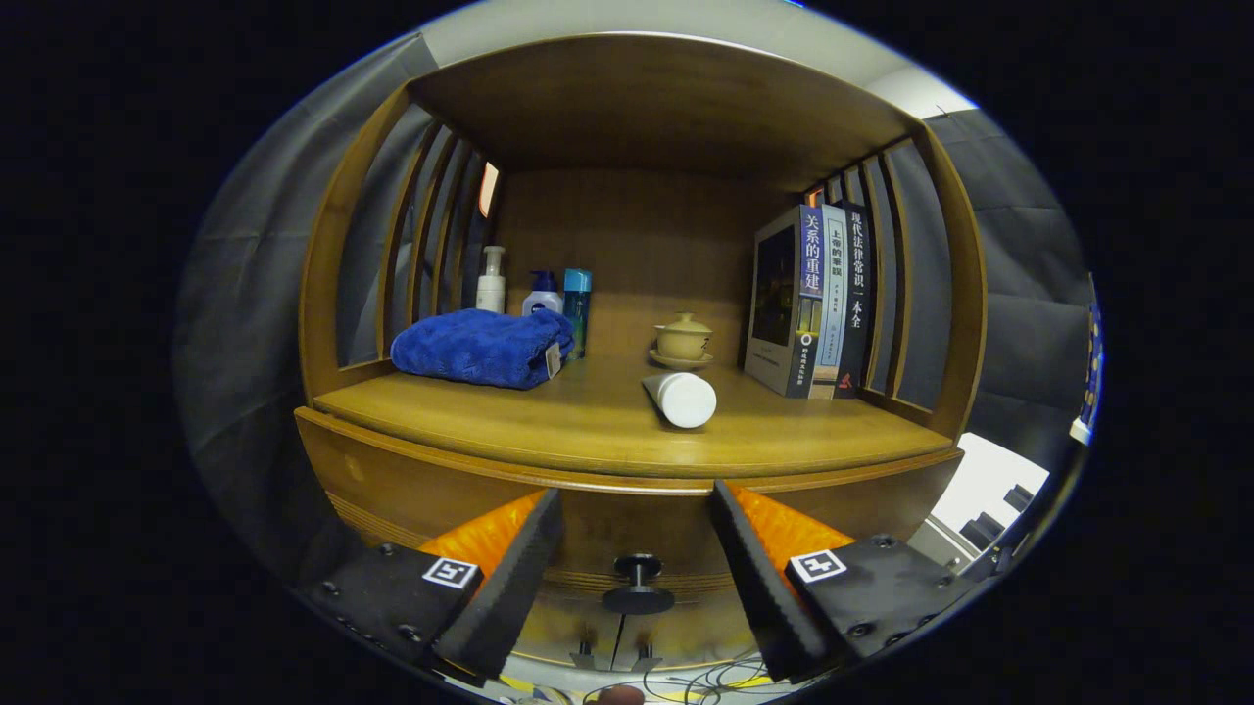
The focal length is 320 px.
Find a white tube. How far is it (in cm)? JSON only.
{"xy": [681, 393], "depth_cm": 19.9}
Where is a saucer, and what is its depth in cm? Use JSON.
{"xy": [707, 358], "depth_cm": 43.4}
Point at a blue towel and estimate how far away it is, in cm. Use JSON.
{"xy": [472, 346], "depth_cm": 26.2}
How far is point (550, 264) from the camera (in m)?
0.49
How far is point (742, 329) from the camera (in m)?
0.51
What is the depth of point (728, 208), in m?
0.47
